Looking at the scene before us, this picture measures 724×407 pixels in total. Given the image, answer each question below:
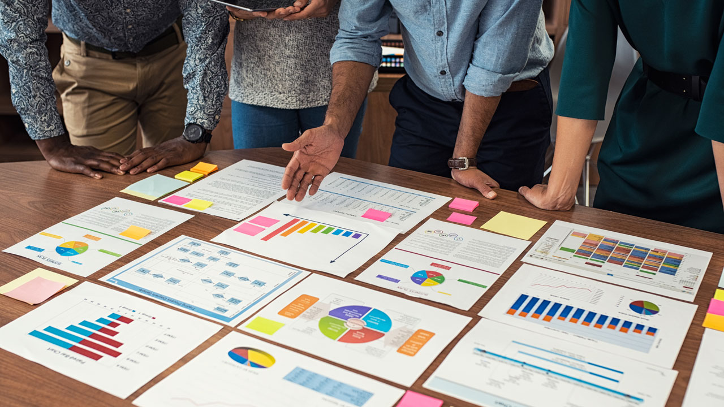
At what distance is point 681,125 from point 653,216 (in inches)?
8.5

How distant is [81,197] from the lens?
140 centimetres

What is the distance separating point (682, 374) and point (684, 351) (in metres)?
0.06

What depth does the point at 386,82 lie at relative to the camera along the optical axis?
3047 millimetres

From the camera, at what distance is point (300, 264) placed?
112cm

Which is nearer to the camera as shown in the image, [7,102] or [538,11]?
[538,11]

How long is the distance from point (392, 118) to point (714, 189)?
6.82 feet

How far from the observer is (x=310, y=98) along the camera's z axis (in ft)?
6.03

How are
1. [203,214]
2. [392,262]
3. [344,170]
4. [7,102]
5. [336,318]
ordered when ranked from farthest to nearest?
1. [7,102]
2. [344,170]
3. [203,214]
4. [392,262]
5. [336,318]

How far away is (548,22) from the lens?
10.2ft

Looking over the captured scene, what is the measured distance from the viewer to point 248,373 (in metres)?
0.84

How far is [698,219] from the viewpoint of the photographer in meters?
1.32

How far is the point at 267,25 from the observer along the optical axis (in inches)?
69.5

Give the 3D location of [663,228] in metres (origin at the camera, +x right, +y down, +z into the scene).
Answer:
(0.59, 0.05, 1.25)

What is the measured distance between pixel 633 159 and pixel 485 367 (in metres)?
0.73

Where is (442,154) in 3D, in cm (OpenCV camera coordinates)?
(21, -13, 168)

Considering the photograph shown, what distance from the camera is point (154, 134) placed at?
201cm

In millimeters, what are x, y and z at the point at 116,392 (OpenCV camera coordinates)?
(-310, 238, 811)

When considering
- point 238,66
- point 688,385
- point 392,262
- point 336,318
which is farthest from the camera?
point 238,66

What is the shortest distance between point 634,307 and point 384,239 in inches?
17.7

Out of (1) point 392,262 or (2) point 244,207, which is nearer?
(1) point 392,262

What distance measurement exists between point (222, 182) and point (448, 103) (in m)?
0.60

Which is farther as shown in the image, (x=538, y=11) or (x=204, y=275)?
(x=538, y=11)
